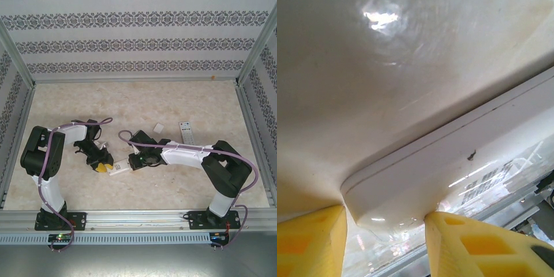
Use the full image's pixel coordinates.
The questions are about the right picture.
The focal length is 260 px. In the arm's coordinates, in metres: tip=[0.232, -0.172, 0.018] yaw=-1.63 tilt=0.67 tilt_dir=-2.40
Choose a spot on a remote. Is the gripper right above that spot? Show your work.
Remote: pixel (475, 153)
Going straight down, the gripper lands at: (386, 217)
Offset right in the image ≈ 0.027 m
Offset up in the image ≈ 0.030 m
Image right, in the arm's axes = (cos(yaw), sin(yaw)) = (cos(-1.63), sin(-1.63)) = (-0.059, -0.998)
Image up, in the arm's axes = (-sin(yaw), cos(yaw)) = (0.998, -0.059)
Move = offset right × image right + offset up × image up = 0.027 × (-0.059, -0.998) + 0.030 × (0.998, -0.059) = (0.028, -0.029) m
New position = tip + move = (0.232, -0.172) + (0.028, -0.029) = (0.260, -0.201) m
Length of the move = √(0.028² + (-0.029)²) = 0.040 m
Lined up (within 0.02 m)? 0.040 ≥ 0.02, so no
